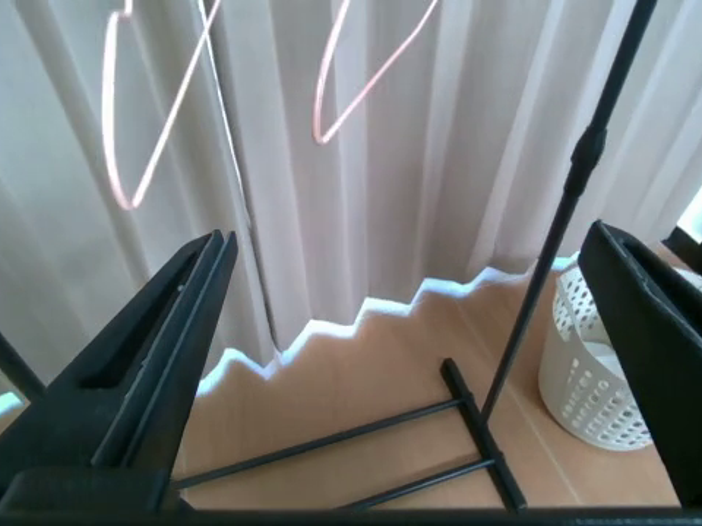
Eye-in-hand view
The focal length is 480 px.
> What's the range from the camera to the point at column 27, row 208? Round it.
85 cm
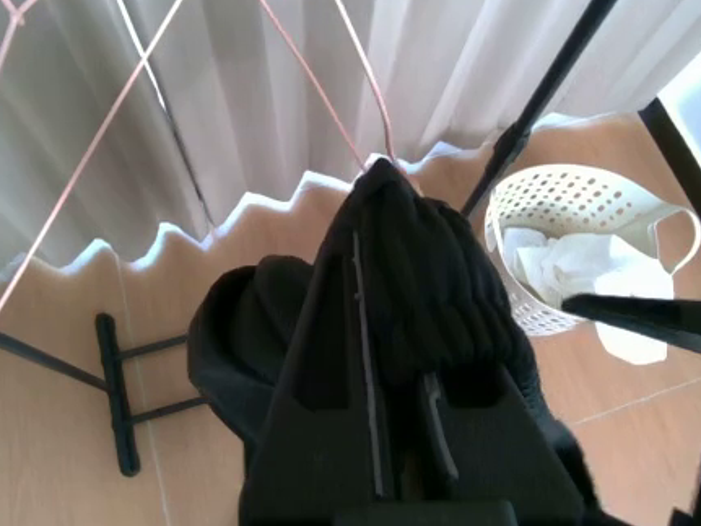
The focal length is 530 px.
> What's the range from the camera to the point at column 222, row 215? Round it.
143 cm
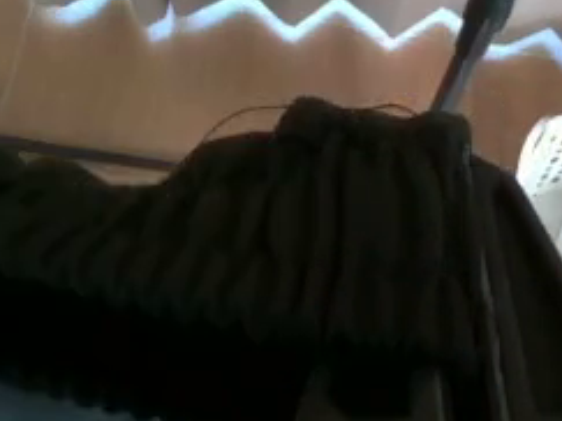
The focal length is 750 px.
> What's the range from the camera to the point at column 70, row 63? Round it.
145 cm
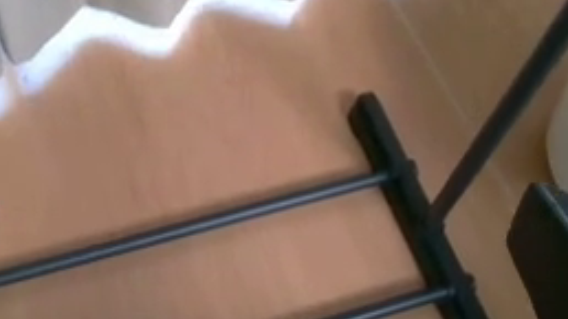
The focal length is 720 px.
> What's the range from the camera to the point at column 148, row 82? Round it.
100 cm
